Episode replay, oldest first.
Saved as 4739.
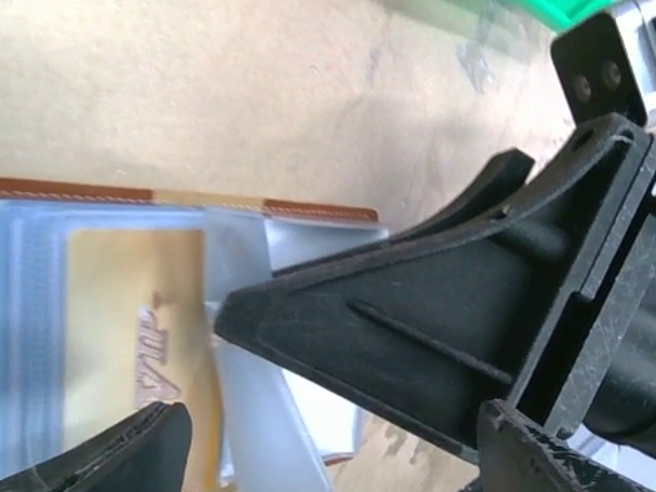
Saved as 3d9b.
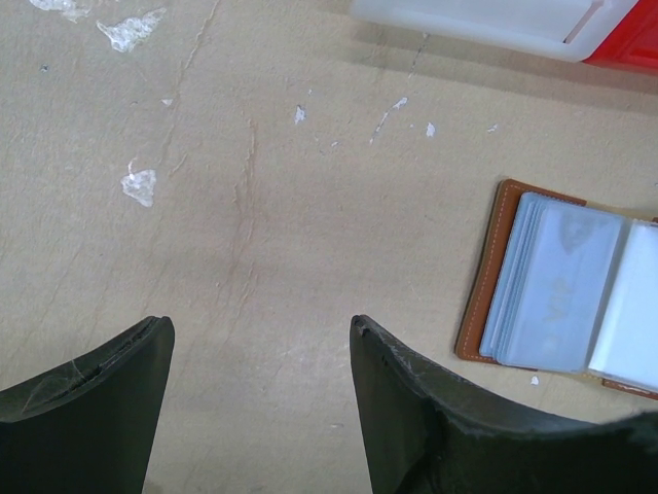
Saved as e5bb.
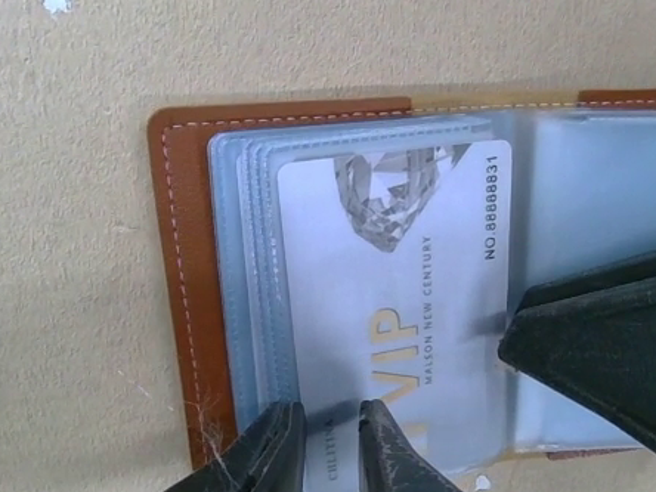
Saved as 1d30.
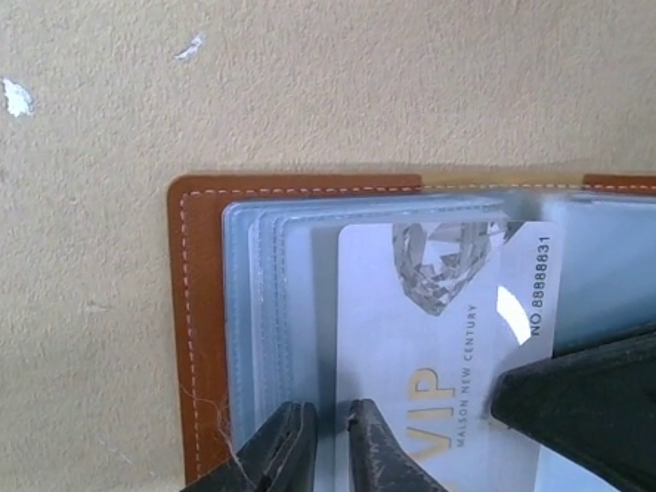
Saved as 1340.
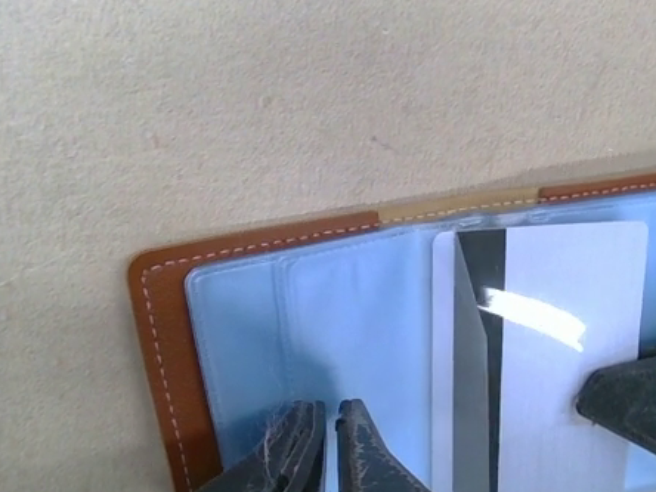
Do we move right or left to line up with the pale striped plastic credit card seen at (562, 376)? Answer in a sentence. In the photo, the pale striped plastic credit card seen at (562, 376) is found to the right of the gripper.
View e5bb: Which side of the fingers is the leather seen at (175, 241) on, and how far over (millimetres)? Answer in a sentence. In the left-right direction, the leather seen at (175, 241) is displaced from the claw by 34 mm to the left.
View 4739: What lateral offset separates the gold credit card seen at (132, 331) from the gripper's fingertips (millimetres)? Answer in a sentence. The left-right offset of the gold credit card seen at (132, 331) with respect to the end effector is 55 mm to the left.
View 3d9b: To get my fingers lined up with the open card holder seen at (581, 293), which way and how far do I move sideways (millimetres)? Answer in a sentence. For the fingers to line up with the open card holder seen at (581, 293), the hand should shift 178 mm to the right.
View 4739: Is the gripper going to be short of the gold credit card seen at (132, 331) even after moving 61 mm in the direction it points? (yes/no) No
